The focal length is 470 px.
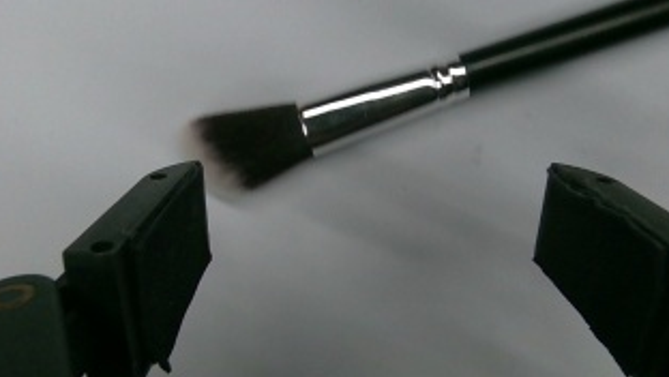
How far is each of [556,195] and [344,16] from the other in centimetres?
8.0

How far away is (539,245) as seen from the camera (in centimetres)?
10.1

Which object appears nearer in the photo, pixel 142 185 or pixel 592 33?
pixel 142 185

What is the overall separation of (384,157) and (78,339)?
0.094 metres

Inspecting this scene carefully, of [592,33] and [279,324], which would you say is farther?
[279,324]

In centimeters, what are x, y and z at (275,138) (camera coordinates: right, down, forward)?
(-1.7, -1.4, 13.2)

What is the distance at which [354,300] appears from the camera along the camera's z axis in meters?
0.142

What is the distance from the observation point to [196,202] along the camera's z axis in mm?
97

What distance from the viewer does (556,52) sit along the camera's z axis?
12.3 cm

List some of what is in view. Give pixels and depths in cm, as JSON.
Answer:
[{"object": "black-handled makeup brush", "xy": [376, 108], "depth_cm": 13.0}]

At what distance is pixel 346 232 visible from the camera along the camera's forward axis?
0.141m

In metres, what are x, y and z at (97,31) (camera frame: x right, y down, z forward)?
(-0.073, -0.049, 0.141)

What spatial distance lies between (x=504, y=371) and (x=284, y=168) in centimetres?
9.0

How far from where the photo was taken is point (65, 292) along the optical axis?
6.6 cm

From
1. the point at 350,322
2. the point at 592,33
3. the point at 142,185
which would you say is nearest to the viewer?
the point at 142,185

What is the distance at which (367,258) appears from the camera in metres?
0.141

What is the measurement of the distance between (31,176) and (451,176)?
0.131 meters

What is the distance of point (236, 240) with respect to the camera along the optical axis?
0.143 metres
